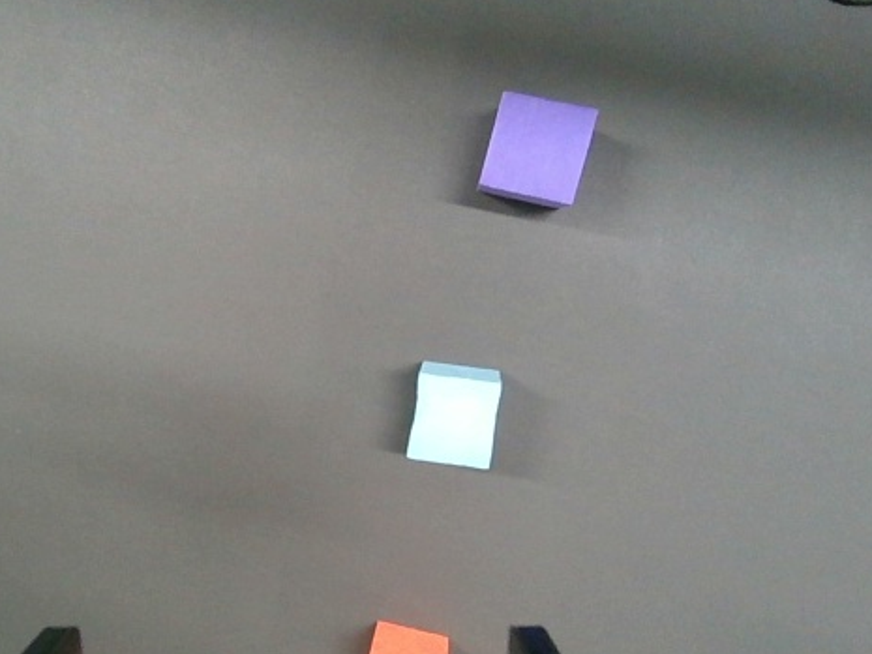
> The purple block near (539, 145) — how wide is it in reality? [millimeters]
around 60 mm
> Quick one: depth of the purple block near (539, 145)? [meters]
around 0.460 m
